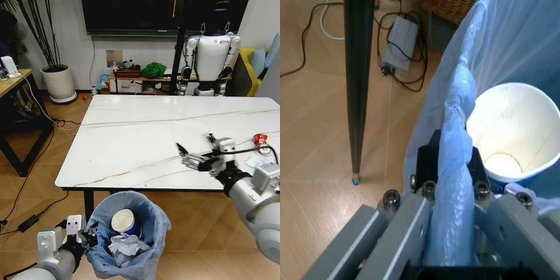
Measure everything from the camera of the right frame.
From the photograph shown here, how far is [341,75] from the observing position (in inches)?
37.28

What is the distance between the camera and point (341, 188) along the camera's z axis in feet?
2.631

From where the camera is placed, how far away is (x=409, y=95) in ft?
3.234

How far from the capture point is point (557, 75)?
194 millimetres

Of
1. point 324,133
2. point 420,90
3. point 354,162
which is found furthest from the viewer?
point 420,90

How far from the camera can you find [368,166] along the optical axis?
2.777ft

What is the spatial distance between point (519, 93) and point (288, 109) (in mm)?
953

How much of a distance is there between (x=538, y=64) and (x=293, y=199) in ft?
2.863

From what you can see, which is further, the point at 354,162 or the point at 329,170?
the point at 329,170

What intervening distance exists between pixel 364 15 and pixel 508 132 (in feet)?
0.780

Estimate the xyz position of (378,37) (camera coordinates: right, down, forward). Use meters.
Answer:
(-0.223, -0.416, 1.044)

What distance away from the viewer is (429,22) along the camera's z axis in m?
1.033

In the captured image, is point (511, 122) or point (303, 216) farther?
point (303, 216)

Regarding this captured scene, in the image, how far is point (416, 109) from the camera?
96.6cm

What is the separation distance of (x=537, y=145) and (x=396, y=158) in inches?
29.01

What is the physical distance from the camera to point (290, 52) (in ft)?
3.071

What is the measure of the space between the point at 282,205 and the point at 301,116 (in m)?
0.284

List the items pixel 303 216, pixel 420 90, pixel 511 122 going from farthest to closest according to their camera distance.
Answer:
pixel 420 90, pixel 303 216, pixel 511 122

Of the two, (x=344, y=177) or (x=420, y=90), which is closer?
(x=344, y=177)

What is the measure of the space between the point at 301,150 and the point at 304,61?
1.122 feet

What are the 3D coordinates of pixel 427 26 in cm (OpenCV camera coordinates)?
(4.5, -48.7, 108.2)

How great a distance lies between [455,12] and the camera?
98.7 centimetres

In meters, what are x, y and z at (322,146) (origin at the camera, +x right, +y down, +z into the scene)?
(-0.418, 0.020, 0.837)
